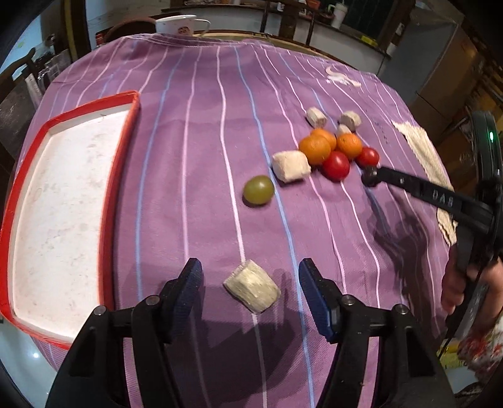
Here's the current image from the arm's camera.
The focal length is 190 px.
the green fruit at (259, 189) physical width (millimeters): 27
